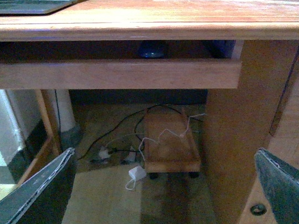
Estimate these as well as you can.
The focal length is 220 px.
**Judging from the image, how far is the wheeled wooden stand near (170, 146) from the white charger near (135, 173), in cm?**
~21.3 cm

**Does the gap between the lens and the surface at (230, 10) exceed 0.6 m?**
No.

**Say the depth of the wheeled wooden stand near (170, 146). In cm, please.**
108.2 cm from the camera.

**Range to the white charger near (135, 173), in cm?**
Looks like 103.0 cm.

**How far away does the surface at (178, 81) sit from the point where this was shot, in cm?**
Estimated at 36.8 cm.

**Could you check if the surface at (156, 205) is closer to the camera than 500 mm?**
No.

